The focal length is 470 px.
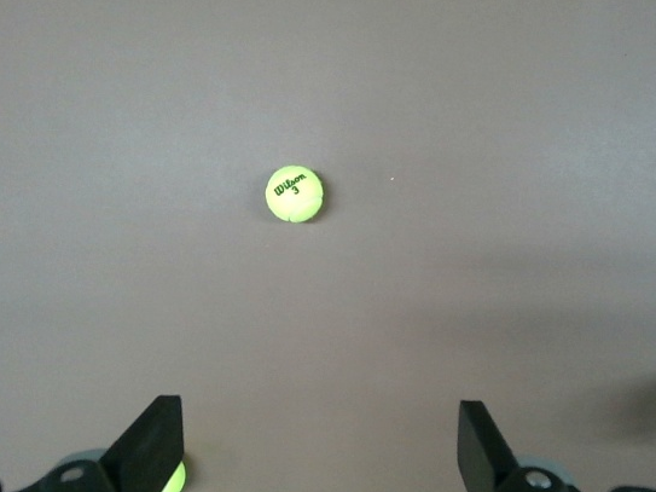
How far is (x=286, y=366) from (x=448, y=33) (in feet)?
1.57

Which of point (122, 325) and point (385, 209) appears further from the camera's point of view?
point (122, 325)

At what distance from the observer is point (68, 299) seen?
2.139 feet

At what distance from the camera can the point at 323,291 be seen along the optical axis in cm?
61.9

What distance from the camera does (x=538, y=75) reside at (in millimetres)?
570

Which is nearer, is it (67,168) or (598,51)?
(598,51)

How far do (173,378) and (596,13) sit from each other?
72.1cm

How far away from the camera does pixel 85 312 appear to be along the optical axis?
652 millimetres

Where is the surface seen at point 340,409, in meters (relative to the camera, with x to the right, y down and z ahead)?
(0.017, 0.221, 0.631)

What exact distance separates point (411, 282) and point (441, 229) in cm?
7.9

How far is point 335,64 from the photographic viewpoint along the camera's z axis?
591 mm

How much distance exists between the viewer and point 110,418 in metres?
0.66

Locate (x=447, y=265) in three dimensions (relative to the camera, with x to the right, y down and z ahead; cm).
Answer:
(15.5, 2.5, 60.1)

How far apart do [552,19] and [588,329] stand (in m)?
0.39

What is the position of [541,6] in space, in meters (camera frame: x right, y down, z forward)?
(0.264, -0.295, 0.562)

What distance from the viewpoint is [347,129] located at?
0.60 metres

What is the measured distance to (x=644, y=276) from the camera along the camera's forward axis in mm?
580

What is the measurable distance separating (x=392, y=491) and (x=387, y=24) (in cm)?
61.7

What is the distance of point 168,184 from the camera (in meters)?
0.62

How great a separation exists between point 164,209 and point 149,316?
146 millimetres

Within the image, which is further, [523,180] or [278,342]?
[278,342]
